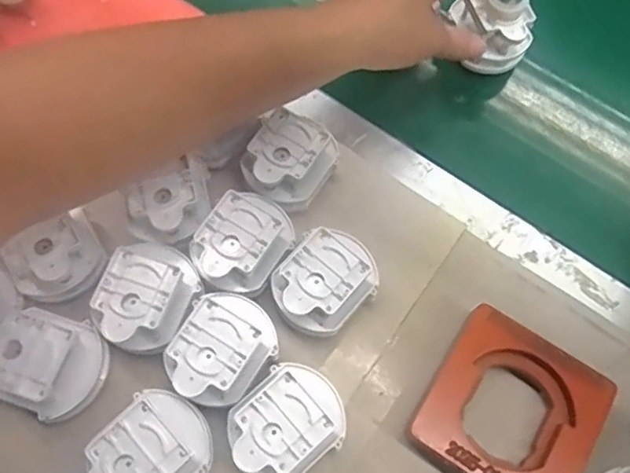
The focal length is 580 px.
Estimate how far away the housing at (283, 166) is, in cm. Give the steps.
Endpoints: (313, 121), (265, 196)
Real span: about 6.4 cm
Span in the image = sqrt((313 - 265)^2 + (196 - 121)^2) = 89 px
Distance = focal length * real span / span in the image = 580 * 6.4 / 89 = 41.7 cm
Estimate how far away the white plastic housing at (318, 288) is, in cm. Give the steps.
Endpoints: (284, 319), (363, 244)
Real span: about 7.2 cm
Span in the image = sqrt((363 - 284)^2 + (319 - 244)^2) = 109 px
Distance = focal length * real span / span in the image = 580 * 7.2 / 109 = 38.3 cm
